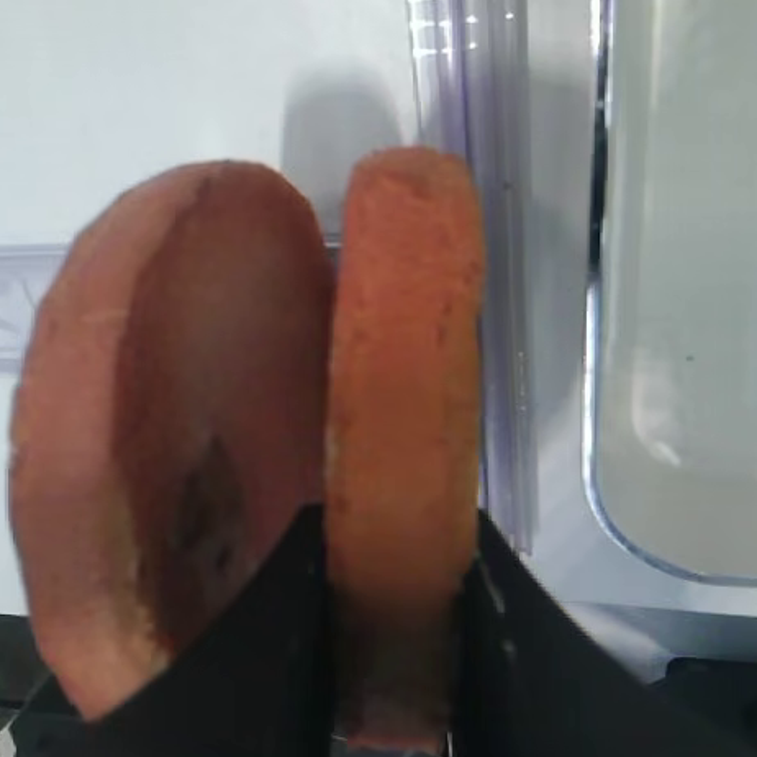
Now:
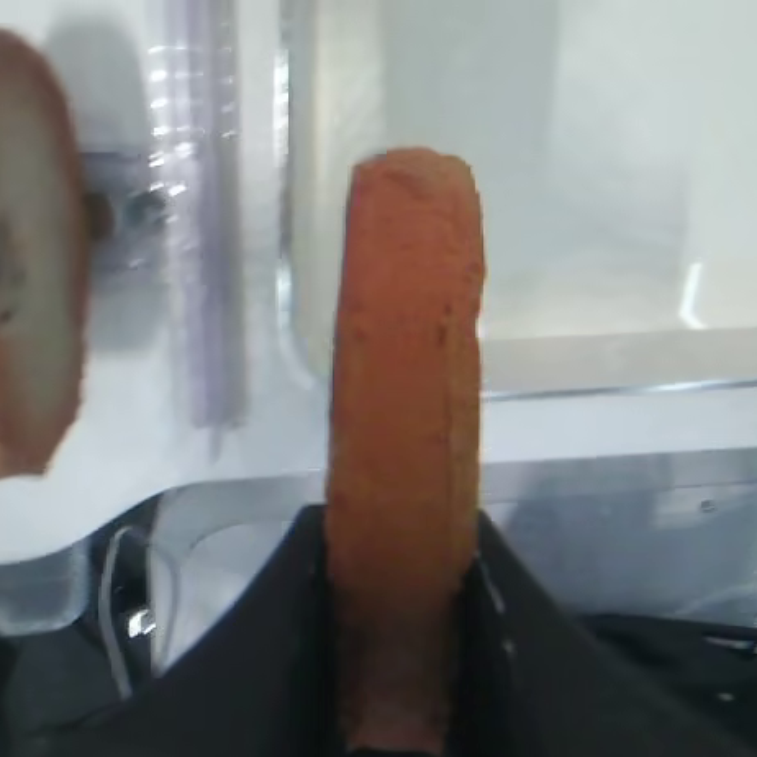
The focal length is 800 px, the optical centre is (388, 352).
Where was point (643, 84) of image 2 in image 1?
out of view
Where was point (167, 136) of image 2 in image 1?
hidden
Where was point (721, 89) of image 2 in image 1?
out of view
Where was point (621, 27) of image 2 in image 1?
out of view
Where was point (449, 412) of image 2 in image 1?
moved
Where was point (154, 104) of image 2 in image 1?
hidden
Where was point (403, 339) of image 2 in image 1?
moved
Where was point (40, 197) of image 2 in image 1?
[267, 359]
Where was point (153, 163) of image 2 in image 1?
hidden
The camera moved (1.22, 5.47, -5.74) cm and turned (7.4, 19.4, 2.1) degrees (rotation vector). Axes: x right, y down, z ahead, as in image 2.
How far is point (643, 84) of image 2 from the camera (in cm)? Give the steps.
Match in image 1: out of view, so can't triangulate
Estimated depth ≈ 23.9 cm
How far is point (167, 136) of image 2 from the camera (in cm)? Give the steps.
Match in image 1: hidden, so can't triangulate
Estimated depth ≈ 22.6 cm
